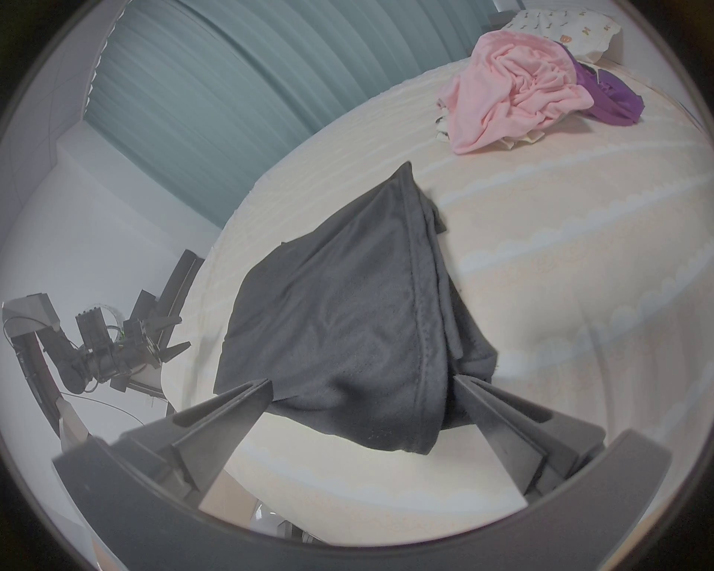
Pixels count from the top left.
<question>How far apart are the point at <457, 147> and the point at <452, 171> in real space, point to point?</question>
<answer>Approximately 40 mm</answer>
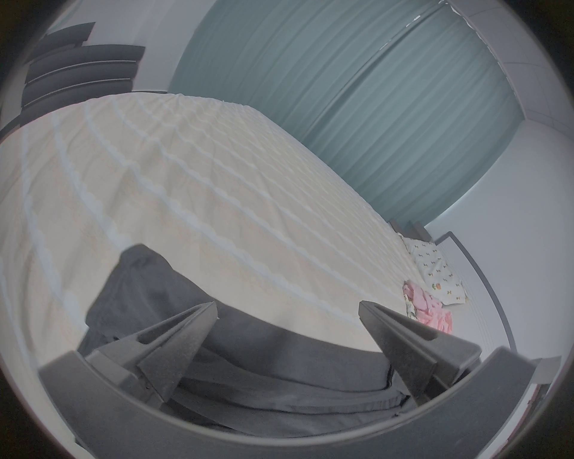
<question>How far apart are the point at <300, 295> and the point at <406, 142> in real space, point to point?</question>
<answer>Approximately 1586 mm</answer>
